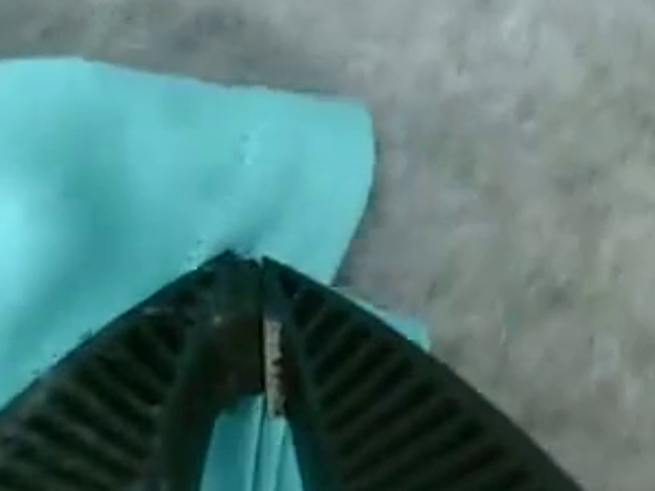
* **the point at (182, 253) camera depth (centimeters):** 13
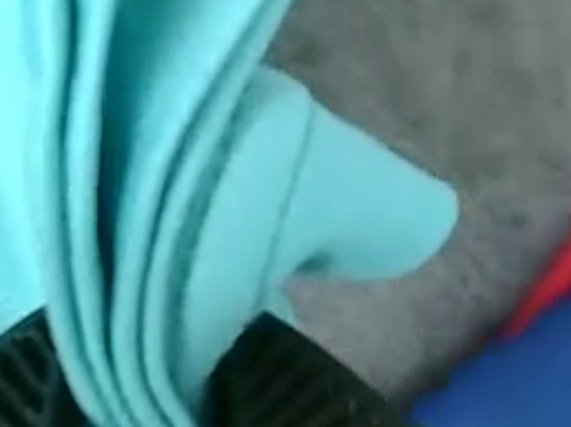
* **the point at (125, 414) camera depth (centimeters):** 12
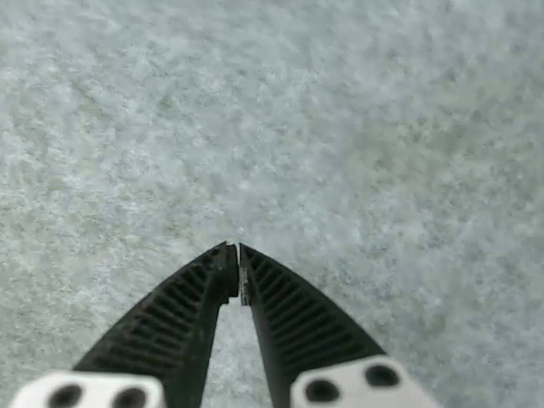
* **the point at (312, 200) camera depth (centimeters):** 18
